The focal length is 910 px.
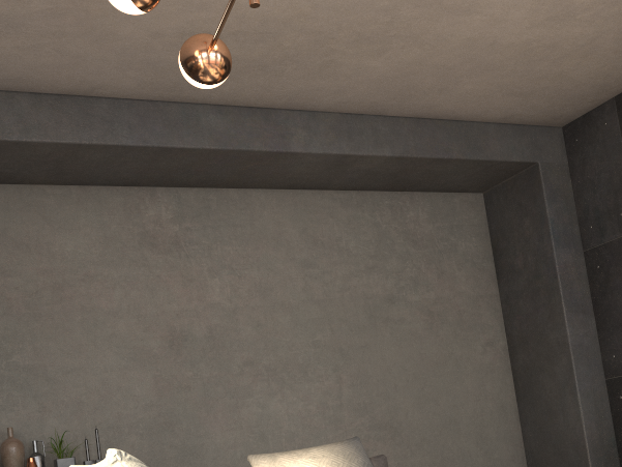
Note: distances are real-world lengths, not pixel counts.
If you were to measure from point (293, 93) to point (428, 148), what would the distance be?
1200 millimetres

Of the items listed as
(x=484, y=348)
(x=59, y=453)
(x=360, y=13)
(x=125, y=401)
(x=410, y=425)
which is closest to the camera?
(x=360, y=13)

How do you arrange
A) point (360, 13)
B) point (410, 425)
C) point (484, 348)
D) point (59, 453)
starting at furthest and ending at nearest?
1. point (484, 348)
2. point (410, 425)
3. point (59, 453)
4. point (360, 13)

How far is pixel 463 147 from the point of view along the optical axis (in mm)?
6880

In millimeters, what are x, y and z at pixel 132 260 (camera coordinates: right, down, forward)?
(-1206, 190, 6324)

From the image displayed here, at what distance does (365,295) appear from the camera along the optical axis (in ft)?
23.1

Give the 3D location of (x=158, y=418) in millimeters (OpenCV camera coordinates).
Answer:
(-1020, 1236, 6069)

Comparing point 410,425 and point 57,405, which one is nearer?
point 57,405

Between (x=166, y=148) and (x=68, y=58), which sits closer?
(x=68, y=58)

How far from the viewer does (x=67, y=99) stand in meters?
5.67

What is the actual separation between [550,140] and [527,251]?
88cm

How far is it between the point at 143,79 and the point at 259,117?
883 mm

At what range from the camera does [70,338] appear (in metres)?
5.99

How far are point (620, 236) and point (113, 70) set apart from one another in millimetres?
3784

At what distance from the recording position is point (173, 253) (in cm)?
646

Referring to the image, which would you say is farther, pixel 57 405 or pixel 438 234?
pixel 438 234

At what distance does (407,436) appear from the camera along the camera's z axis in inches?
269

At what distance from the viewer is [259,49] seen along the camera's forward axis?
17.8 ft

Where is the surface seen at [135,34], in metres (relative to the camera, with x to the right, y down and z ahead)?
(-0.92, -1.03, 5.08)

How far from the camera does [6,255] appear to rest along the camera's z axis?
19.6 feet

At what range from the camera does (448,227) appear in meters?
7.56

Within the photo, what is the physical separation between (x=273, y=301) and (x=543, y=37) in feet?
8.41

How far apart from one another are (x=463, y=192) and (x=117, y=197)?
2.89m
